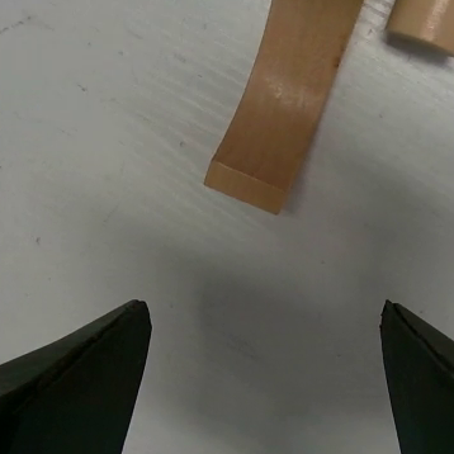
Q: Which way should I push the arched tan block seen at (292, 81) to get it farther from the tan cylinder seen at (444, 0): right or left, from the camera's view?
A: left
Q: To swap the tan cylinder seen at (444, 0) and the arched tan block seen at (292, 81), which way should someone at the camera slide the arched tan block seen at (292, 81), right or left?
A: right
